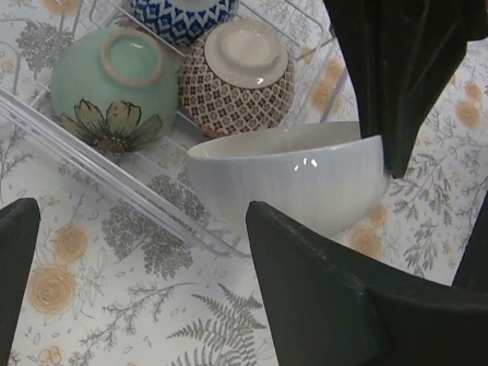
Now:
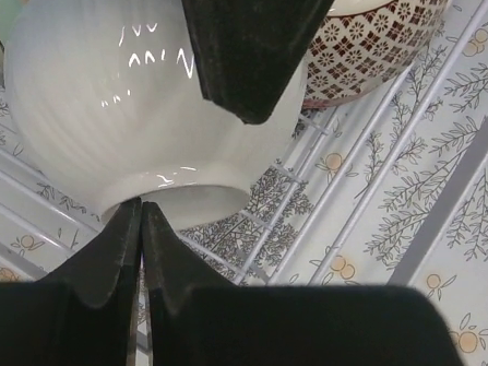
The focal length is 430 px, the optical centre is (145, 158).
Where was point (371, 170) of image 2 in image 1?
hidden
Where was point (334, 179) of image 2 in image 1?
hidden
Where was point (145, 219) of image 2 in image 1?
on the gripper
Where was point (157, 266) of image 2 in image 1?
on the gripper
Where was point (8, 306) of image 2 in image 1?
on the gripper
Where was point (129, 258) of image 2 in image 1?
on the gripper
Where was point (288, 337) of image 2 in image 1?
on the gripper
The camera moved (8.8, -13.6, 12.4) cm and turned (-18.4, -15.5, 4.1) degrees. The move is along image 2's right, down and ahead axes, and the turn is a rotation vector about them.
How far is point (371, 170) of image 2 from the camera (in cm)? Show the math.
Match in image 1: hidden, so can't triangulate
Depth ≈ 25.5 cm
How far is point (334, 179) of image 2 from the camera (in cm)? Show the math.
Match in image 1: hidden, so can't triangulate
Depth ≈ 25.3 cm
